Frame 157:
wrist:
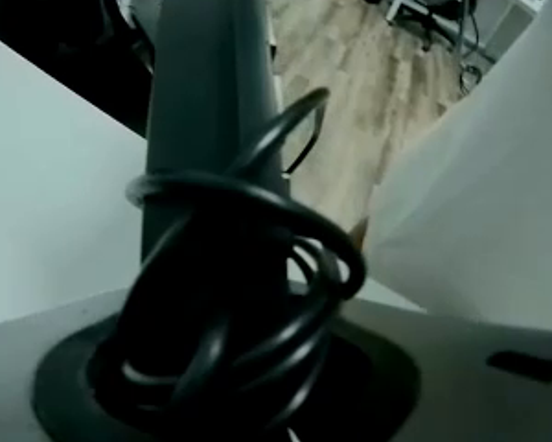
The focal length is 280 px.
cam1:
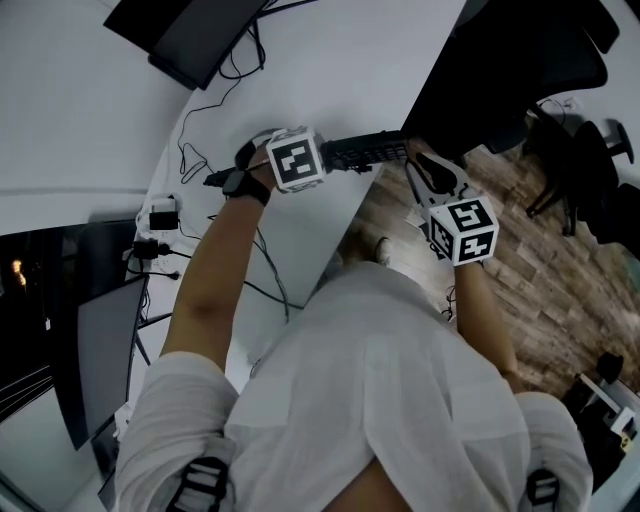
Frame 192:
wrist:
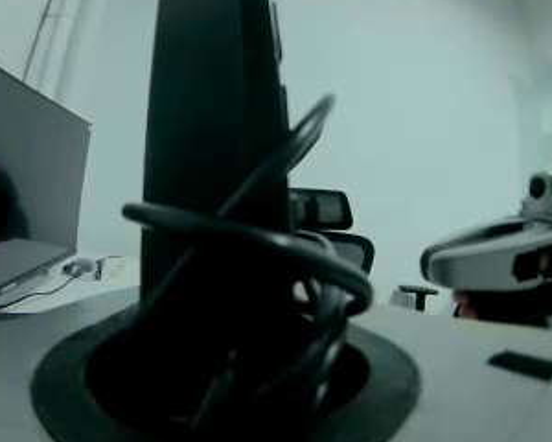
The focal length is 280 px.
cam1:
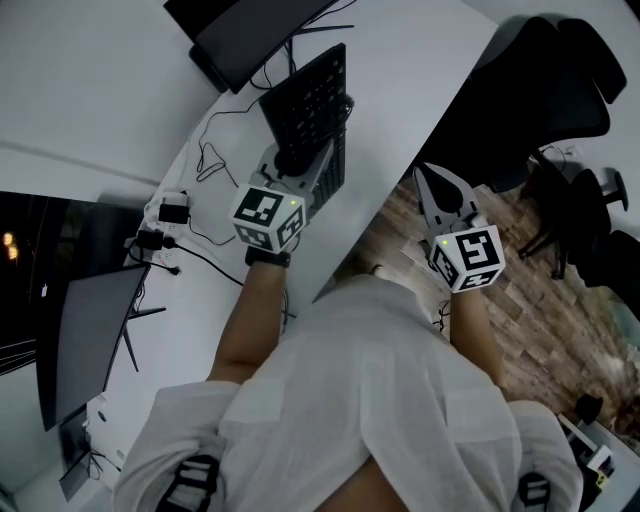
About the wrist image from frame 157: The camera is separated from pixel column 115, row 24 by 0.648 m.
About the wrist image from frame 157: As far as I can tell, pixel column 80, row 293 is 0.207 m from the camera.
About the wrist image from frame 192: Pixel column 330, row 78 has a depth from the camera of 1.304 m.
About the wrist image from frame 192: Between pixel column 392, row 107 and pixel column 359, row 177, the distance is 0.465 m.
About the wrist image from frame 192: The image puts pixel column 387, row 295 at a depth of 1.563 m.
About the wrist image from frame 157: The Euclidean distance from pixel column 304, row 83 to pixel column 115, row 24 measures 1.026 m.
